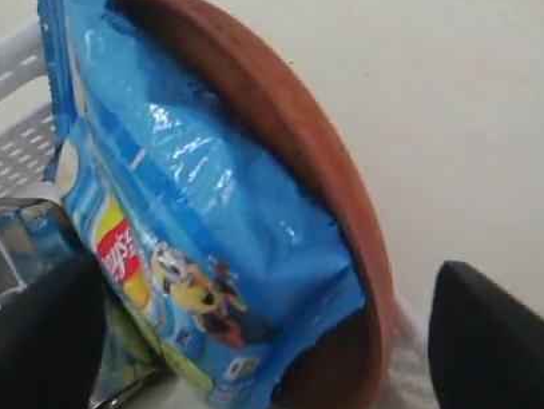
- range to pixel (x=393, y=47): 295mm.
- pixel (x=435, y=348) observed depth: 116mm.
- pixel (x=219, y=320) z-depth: 175mm.
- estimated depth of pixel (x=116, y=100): 167mm.
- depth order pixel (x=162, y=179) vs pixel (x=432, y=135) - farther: Pixel (x=432, y=135).
